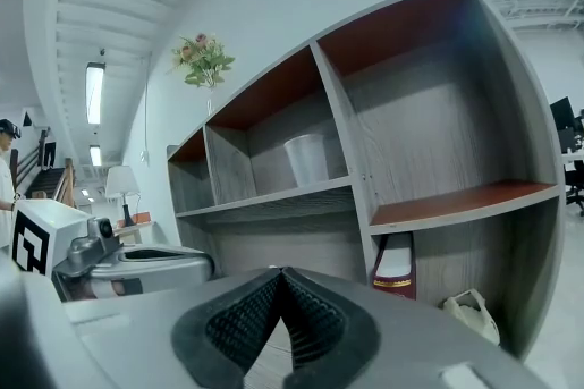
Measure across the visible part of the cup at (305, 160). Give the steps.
Real span ≈ 5.8 cm
Edges: (290, 165), (325, 154)
Span in pixels = √((325 - 290)² + (165 - 154)²) = 37 px
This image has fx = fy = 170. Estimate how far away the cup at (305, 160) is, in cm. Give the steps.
Depth = focal length · real span / span in pixels = 170 · 5.8 / 37 = 26.6 cm
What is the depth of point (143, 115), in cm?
135.6
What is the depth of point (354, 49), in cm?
22.6
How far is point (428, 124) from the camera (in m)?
0.231
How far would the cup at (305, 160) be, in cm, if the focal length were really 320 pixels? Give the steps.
Depth = focal length · real span / span in pixels = 320 · 5.8 / 37 = 50.2 cm
